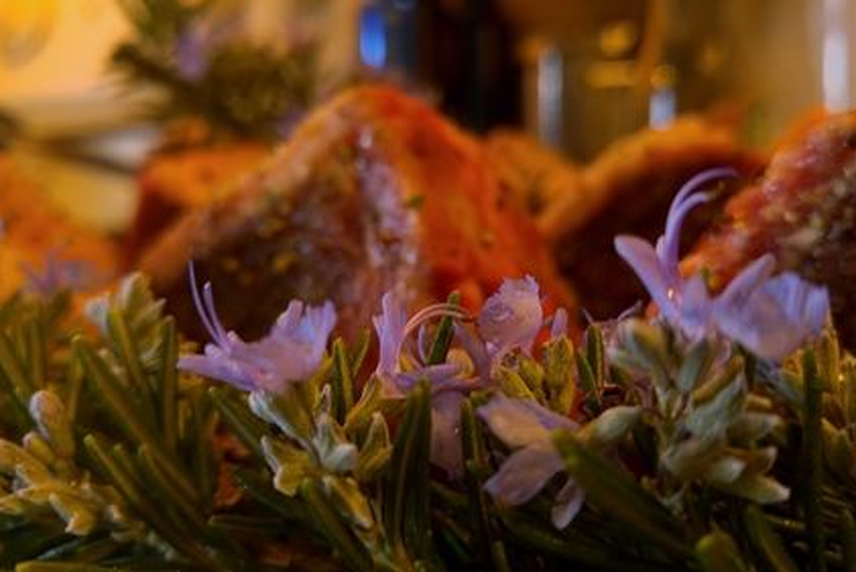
Prompt: distance between the browned meat piece at 358,222 and pixel 328,440? No need to be exact. Answer in a sentence.
Response: The browned meat piece at 358,222 and pixel 328,440 sit about 11cm from each other.

Prompt: What's the distance from my viewpoint to the purple flower at 739,302? No need to be exact. Answer in a sentence.
Response: Measured from the camera, the purple flower at 739,302 is 17cm away.

Prompt: quick check: pixel 328,440 or the browned meat piece at 358,222 closer to cam? Answer in a sentence.
Response: From the camera's viewpoint, the closer of pixel 328,440 and the browned meat piece at 358,222 is pixel 328,440.

Prompt: Compare the depth of pixel 596,247 and pixel 234,304. Which is farther? Answer in a sentence.
Response: Between pixel 234,304 and pixel 596,247, the one that lies farther from the camera is pixel 596,247.

